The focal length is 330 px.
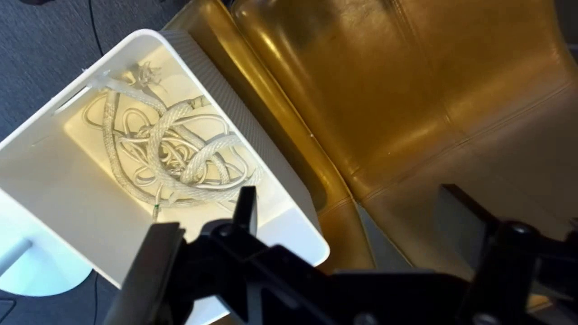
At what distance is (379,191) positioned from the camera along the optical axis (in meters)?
0.587

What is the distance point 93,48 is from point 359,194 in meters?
1.087

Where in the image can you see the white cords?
(156,149)

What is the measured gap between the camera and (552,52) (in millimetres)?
549

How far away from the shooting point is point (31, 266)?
4.777 ft

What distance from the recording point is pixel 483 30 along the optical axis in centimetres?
52.7

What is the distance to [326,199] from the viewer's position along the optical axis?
2.001 feet

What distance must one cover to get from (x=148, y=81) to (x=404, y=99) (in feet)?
1.364

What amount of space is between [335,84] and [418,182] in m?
0.220

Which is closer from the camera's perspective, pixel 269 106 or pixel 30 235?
pixel 269 106

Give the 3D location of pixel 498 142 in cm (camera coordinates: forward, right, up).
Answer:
(56.0, 35.3, 3.5)

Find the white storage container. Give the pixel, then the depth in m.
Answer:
(289, 230), 0.564 m

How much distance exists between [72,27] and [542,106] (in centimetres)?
133.8

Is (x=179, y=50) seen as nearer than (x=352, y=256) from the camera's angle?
Yes

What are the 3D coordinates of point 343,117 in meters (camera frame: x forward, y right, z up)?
(0.567, 0.093, 0.078)

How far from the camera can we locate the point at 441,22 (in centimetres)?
51.9

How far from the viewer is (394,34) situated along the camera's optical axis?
0.521m

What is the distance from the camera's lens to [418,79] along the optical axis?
21.72 inches
